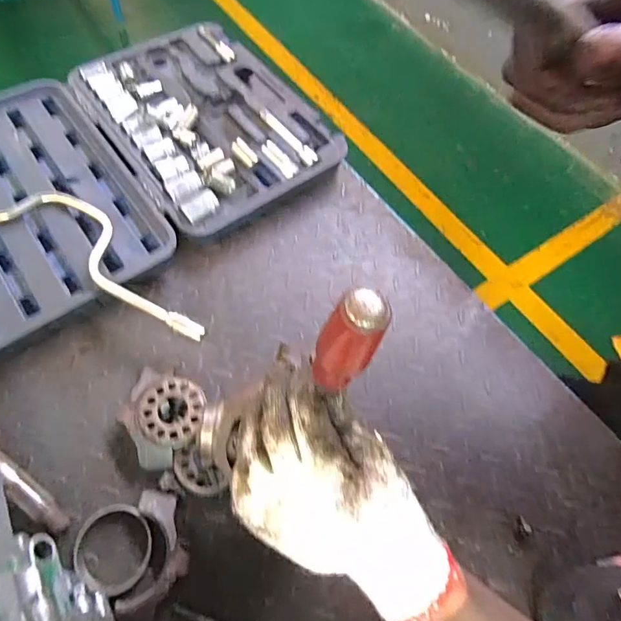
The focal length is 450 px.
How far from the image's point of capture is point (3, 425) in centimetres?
45.4

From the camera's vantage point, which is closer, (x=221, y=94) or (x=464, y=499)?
(x=464, y=499)

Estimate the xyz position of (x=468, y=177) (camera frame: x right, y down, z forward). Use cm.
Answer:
(58.3, -50.4, 166.5)

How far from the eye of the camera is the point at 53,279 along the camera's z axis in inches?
20.06

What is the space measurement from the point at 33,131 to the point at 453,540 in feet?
2.410

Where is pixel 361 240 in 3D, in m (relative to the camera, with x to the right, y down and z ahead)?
(0.068, -0.099, 0.610)

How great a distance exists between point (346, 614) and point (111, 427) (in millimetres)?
285

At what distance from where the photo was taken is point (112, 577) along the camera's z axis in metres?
0.418

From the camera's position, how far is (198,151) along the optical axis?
0.603 m

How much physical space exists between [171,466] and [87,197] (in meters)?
0.364

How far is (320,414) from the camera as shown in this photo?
0.295m

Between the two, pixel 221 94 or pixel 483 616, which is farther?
pixel 221 94

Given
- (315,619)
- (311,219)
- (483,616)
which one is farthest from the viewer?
(311,219)

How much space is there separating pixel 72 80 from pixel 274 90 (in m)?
0.307

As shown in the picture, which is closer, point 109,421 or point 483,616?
point 483,616

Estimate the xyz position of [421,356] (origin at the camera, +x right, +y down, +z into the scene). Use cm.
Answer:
(12.9, 5.0, 54.5)

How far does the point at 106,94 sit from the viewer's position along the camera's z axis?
0.621m

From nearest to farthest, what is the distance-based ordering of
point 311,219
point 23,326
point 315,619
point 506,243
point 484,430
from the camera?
point 315,619 → point 23,326 → point 484,430 → point 311,219 → point 506,243

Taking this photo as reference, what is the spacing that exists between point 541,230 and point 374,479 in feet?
5.283

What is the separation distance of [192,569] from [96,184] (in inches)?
18.39

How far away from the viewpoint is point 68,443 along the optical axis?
0.462 meters

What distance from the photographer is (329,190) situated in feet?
2.106

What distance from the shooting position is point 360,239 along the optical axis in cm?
61.0
